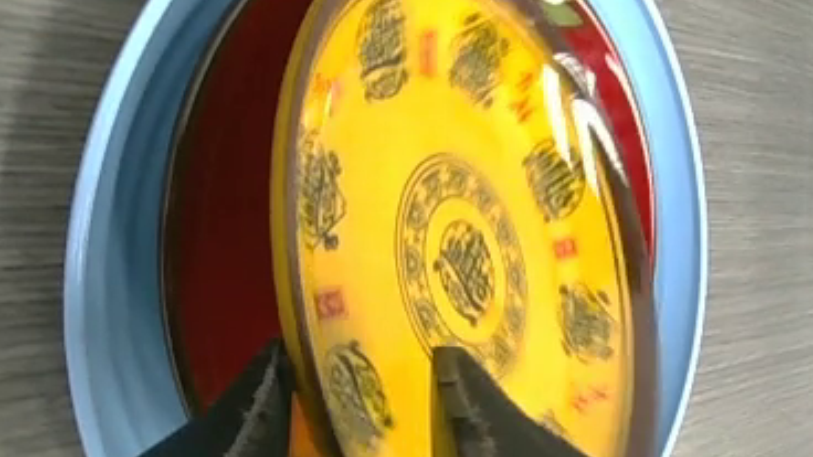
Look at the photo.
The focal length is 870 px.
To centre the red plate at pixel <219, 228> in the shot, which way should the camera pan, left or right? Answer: left
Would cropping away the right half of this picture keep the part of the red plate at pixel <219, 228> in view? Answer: yes
